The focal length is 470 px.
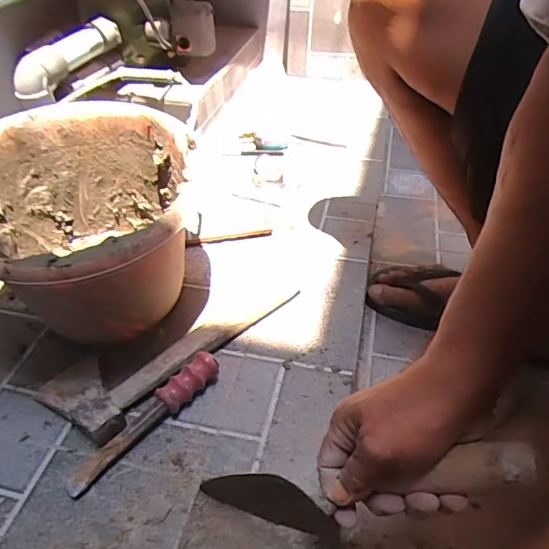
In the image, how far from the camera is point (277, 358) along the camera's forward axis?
0.554 m

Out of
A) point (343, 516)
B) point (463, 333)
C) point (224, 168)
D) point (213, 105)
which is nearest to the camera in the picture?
point (463, 333)

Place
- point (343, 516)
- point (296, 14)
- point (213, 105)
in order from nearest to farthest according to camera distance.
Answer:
point (343, 516) → point (213, 105) → point (296, 14)

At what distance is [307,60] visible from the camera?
1230 mm

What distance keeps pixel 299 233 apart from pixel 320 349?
225 mm

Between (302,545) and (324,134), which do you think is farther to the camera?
(324,134)

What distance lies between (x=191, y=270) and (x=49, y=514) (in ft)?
1.092

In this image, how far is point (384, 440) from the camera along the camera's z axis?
0.317 meters

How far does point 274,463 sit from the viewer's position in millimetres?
463

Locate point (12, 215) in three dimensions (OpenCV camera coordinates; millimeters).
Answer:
(-322, -72, 581)

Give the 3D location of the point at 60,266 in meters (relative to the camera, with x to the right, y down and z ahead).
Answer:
(-0.184, -0.007, 0.406)

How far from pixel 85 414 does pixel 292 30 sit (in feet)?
3.600

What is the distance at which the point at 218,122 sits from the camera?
1025mm

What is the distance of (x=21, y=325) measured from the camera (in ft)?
1.994

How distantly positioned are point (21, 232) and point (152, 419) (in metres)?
0.303

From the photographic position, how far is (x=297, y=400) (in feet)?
1.681

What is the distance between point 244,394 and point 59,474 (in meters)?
0.197

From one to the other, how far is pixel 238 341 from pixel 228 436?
0.120 m

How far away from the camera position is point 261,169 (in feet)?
2.644

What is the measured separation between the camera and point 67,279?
1.337 feet

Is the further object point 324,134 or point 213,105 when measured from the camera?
point 324,134

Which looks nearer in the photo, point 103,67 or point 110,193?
point 110,193

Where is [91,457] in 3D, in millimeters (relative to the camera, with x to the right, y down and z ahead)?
(-181, 182, 469)
